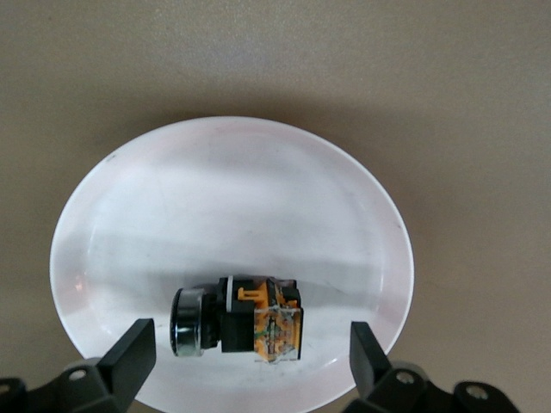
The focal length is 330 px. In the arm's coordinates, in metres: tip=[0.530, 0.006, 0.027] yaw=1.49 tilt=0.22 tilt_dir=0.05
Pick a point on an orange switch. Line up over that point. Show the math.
Orange switch: at (242, 317)
Where the gripper would land: (255, 326)
Offset right in the picture ~ -0.006 m
Offset up in the picture ~ 0.005 m
Picture right, in the arm's axes = (cos(yaw), sin(yaw)) = (cos(1.49), sin(1.49)) = (0.081, 0.997)
Picture up, in the arm's axes = (-sin(yaw), cos(yaw)) = (-0.997, 0.081)
Move = offset right * picture right + offset up * picture up = -0.006 * (0.081, 0.997) + 0.005 * (-0.997, 0.081) = (-0.005, -0.006) m
Target = tip + move = (0.530, 0.006) + (-0.005, -0.006) = (0.525, 0.000) m
Distance to move = sqrt((-0.005)**2 + (-0.006)**2) = 0.008 m
Lined up before moving (within 0.02 m)? 0.008 < 0.02, so yes
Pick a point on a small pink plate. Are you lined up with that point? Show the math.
Small pink plate: at (233, 198)
Where the gripper would land: (255, 326)
Offset right in the picture ~ -0.010 m
Offset up in the picture ~ 0.058 m
Picture right, in the arm's axes = (cos(yaw), sin(yaw)) = (cos(1.49), sin(1.49)) = (0.081, 0.997)
Picture up, in the arm's axes = (-sin(yaw), cos(yaw)) = (-0.997, 0.081)
Move = offset right * picture right + offset up * picture up = -0.010 * (0.081, 0.997) + 0.058 * (-0.997, 0.081) = (-0.059, -0.005) m
Target = tip + move = (0.530, 0.006) + (-0.059, -0.005) = (0.471, 0.001) m
Distance to move = sqrt((-0.059)**2 + (-0.005)**2) = 0.059 m
Lined up (within 0.02 m)? 0.059 >= 0.02, so no
